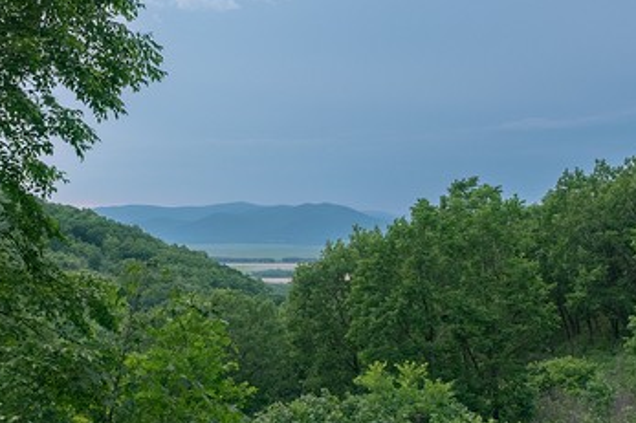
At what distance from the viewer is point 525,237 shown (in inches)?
1306

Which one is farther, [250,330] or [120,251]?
[120,251]

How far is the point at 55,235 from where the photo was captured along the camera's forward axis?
693cm

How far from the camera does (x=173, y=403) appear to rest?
15.7ft

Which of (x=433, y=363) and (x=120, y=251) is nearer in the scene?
(x=433, y=363)

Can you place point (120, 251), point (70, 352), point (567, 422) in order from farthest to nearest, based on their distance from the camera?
point (120, 251) > point (567, 422) > point (70, 352)

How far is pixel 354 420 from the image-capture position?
60.9ft

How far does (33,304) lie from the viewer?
619 cm

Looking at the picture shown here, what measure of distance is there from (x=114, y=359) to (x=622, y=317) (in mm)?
43263

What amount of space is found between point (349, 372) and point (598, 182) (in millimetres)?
24656

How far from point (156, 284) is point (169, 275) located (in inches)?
4.2

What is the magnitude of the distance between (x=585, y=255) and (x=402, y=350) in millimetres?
18421

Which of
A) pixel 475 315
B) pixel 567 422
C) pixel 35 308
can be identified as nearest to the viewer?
pixel 35 308

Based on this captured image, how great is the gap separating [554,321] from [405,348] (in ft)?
22.5

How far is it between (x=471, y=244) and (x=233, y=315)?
1761 centimetres

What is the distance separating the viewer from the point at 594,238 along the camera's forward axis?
1695 inches

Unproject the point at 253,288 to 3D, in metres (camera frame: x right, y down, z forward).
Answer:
(-6.63, 7.92, 75.11)

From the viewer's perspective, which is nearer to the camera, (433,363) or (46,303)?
(46,303)

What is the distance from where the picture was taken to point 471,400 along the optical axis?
2698cm

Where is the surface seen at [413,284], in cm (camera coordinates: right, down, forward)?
(372, 291, 2920)

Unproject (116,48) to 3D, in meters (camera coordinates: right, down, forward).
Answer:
(-2.01, -1.62, 7.29)

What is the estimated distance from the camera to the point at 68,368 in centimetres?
498

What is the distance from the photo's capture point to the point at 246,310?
44.0m
